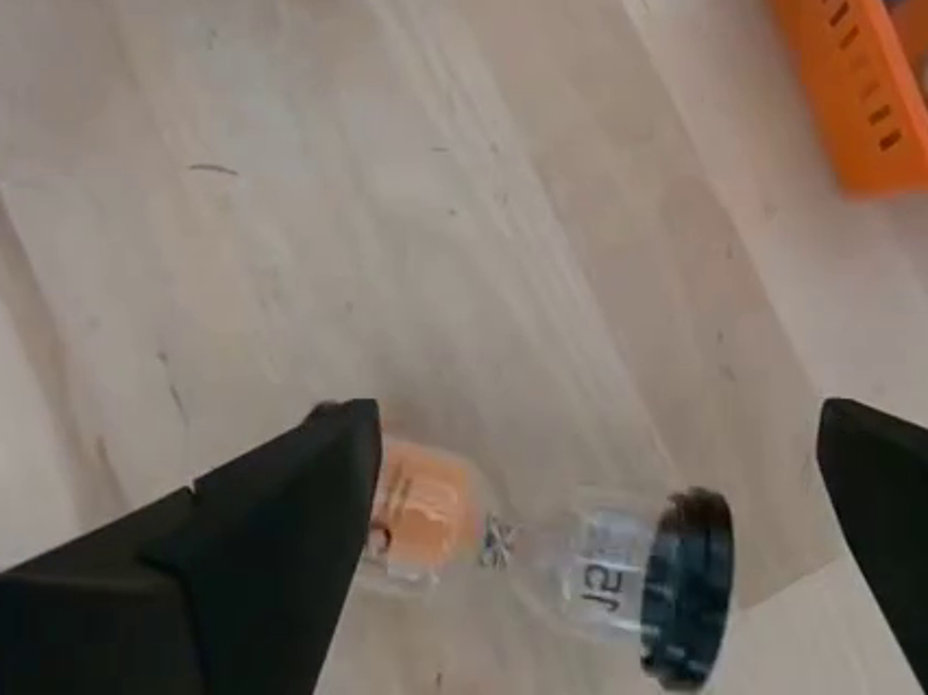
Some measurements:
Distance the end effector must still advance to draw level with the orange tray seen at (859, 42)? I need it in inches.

3.9 in

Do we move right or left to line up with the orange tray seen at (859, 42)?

right

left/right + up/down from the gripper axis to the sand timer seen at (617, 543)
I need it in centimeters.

right 1.3 cm; down 6.7 cm

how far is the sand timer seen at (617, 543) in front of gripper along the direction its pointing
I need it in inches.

2.2 in

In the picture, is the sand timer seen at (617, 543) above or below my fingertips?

below

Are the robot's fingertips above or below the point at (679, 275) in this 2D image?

below

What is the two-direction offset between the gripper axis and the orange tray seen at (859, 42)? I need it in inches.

right 3.0 in; up 2.2 in

